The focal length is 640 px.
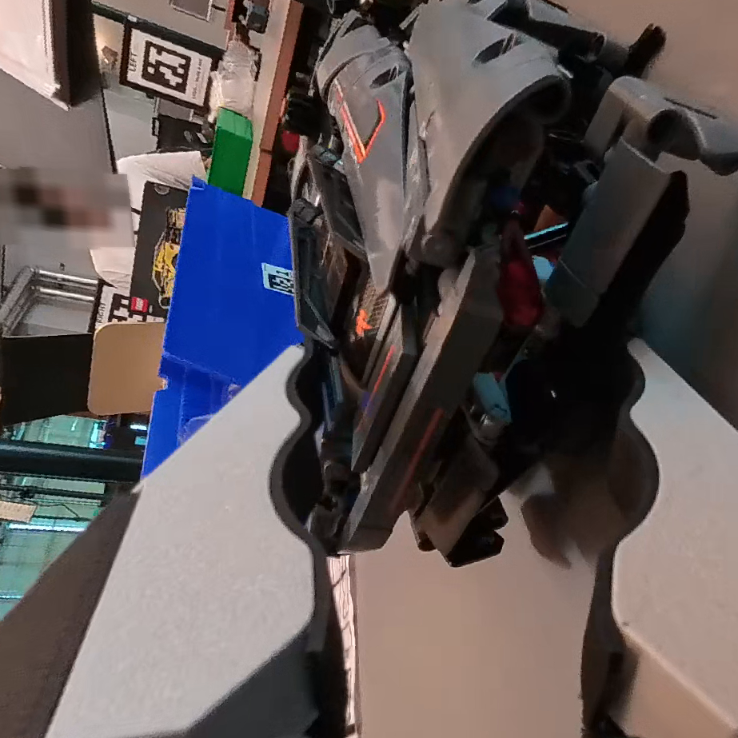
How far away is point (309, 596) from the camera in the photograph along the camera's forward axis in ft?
0.246

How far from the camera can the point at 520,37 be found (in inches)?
4.24

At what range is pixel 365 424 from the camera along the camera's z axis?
0.125 metres

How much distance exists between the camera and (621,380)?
11.7cm

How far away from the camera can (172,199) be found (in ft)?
6.590

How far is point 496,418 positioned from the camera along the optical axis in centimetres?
11.9
